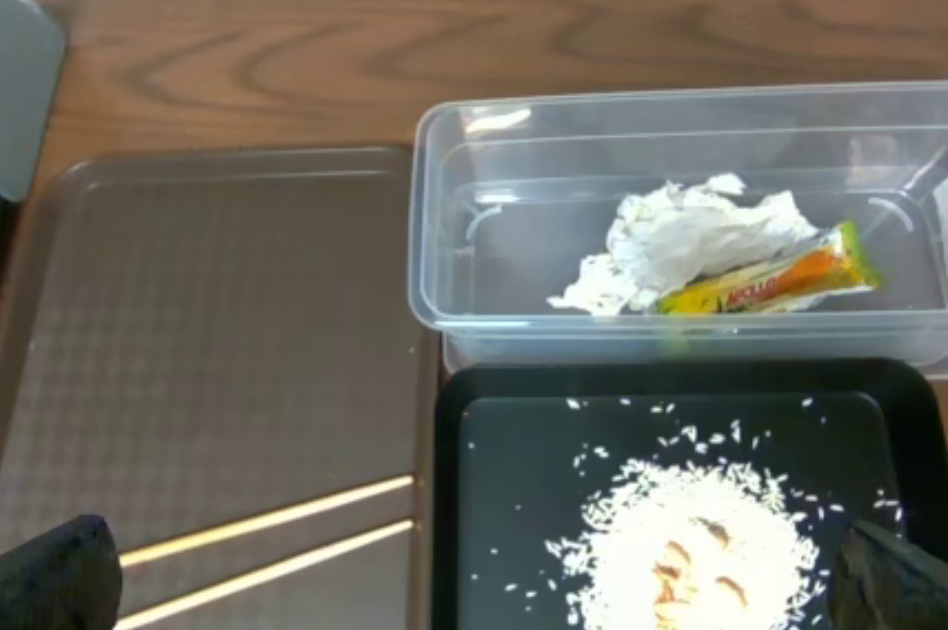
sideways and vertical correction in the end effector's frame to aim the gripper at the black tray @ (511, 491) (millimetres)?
26 mm to the right; 196 mm down
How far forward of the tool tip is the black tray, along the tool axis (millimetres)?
270 mm
